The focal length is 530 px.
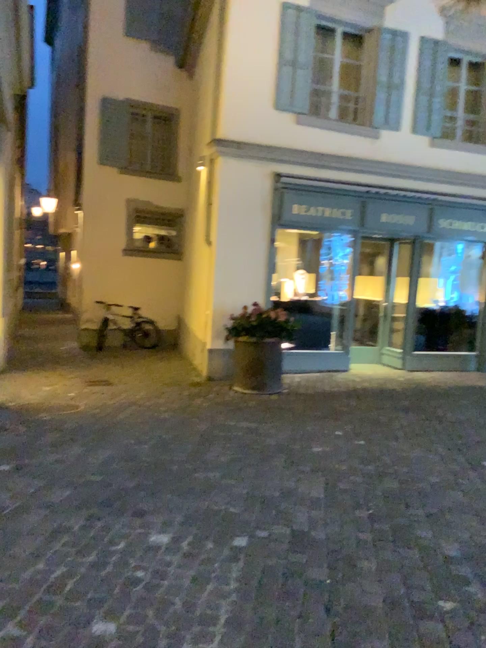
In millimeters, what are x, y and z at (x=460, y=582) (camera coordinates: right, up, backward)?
(964, -1169, -2355)

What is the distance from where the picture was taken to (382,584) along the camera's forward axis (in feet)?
7.55

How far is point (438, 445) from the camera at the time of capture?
4512 millimetres

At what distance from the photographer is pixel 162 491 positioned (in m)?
3.20

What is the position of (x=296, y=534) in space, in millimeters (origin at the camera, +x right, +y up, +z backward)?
(277, -1113, -2738)

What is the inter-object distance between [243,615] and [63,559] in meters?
0.85

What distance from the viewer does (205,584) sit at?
2.21 metres

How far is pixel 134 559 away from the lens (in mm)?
2379

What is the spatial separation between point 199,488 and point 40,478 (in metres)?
0.98

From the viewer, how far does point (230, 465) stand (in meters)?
3.74

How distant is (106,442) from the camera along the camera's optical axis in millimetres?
4043

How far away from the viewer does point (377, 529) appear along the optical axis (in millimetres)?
2852

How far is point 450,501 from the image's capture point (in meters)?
3.31

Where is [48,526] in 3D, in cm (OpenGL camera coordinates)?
(-96, -104, -265)
